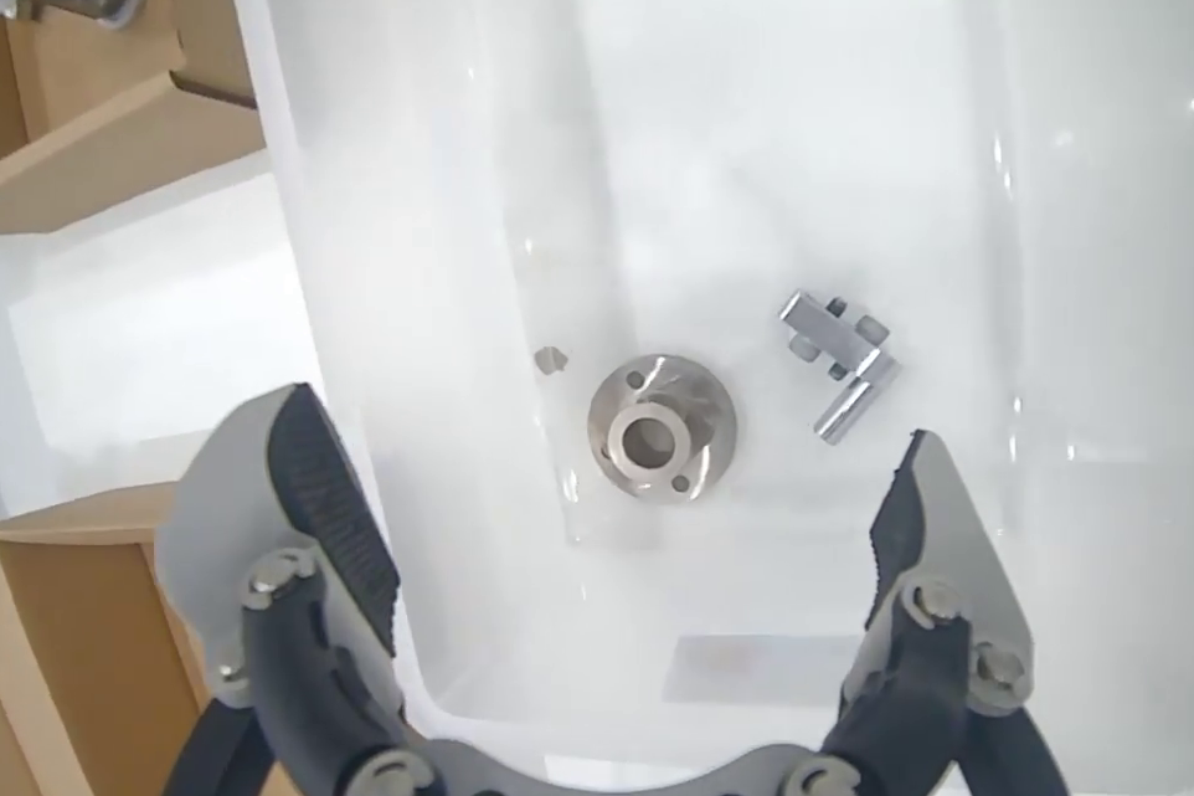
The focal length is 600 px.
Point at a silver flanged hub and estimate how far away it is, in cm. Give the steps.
Pixel: (659, 426)
Edges: (588, 414), (735, 441)
Size in pixels = √((735 − 588)² + (441 − 414)²) = 149 px
Real size ≈ 5.5 cm
Depth = focal length × real size ÷ size in pixels = 600 × 5.5 ÷ 149 = 22.1 cm
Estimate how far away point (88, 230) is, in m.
0.302
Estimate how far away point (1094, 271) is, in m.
0.174
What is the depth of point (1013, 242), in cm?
18.1
